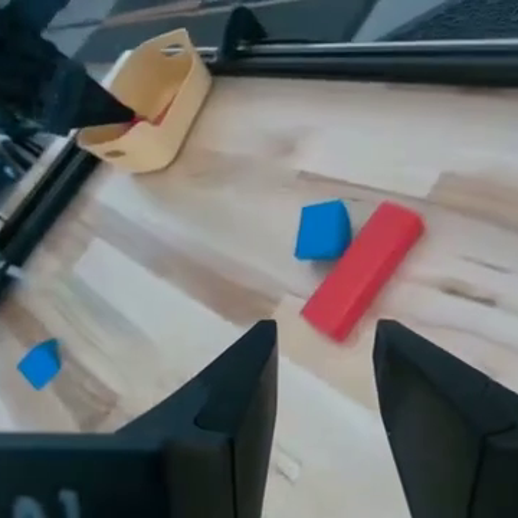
Prompt: How long is a straight line from the fingertips to the cube at (324, 232)?
a. 401 mm
b. 812 mm
c. 198 mm
Response: c. 198 mm

Prompt: Tell me the distance between the camera and the red block at (333, 310).
a. 132 mm
b. 278 mm
c. 62 mm
Response: b. 278 mm

Prompt: Left or right: which way must the jaws travel to line up with the red block at (333, 310)?
a. right
b. left
Response: a. right

